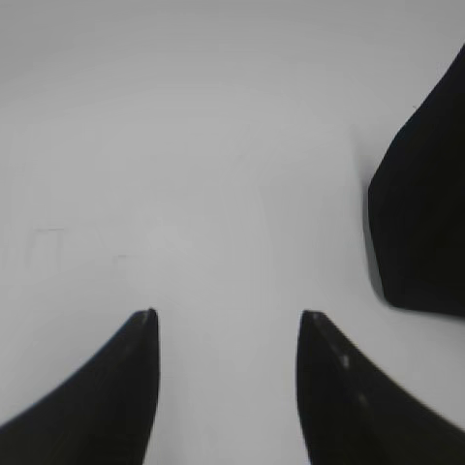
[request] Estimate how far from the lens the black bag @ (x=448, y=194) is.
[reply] 0.355 m.
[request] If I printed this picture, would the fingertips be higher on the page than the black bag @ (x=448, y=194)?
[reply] No.
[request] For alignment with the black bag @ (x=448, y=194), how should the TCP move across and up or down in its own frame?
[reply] Right: 0.164 m, down: 0.035 m.
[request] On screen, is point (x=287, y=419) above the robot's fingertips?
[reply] No.
